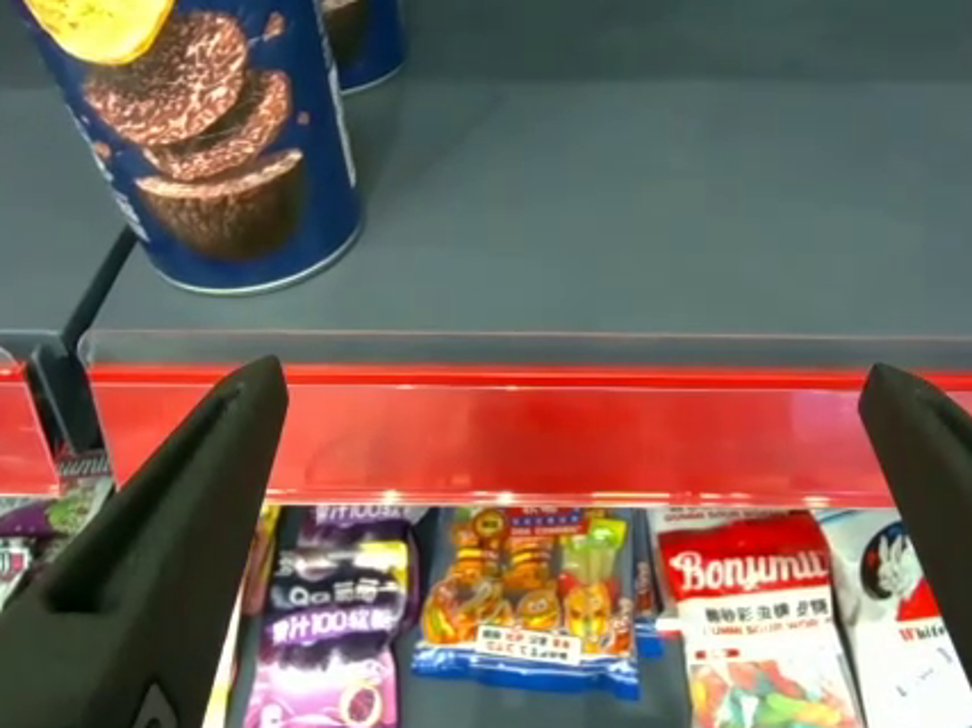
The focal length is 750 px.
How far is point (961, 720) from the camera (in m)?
0.519
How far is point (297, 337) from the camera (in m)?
0.196
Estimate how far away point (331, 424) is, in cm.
19.5
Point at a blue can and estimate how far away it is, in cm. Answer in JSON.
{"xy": [196, 76], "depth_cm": 16.4}
